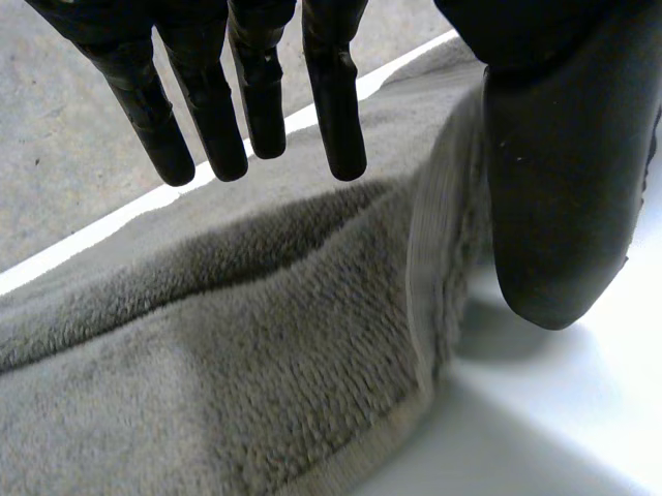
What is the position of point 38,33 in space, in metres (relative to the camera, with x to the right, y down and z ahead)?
(-0.359, -0.268, 0.494)

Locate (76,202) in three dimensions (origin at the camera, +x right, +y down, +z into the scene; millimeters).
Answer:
(-351, -68, 553)

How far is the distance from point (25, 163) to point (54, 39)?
160 mm

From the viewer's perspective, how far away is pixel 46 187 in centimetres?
53.2

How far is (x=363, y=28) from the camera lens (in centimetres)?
71.1

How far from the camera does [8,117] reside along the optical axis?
19.59 inches

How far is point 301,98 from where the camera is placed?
68.4 centimetres

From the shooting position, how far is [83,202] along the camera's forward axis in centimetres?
55.7

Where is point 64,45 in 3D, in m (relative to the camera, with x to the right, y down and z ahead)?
(-0.338, -0.261, 0.509)

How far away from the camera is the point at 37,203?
20.91 inches

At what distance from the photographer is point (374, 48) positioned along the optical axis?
0.734 metres

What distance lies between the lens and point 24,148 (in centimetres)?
51.2

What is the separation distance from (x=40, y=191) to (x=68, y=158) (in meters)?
0.056

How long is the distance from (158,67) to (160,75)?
0.011m

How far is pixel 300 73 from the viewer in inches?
26.46

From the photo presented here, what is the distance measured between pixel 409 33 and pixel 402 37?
17 millimetres

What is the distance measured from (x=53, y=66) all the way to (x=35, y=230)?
0.213m

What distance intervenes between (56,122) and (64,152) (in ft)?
0.125
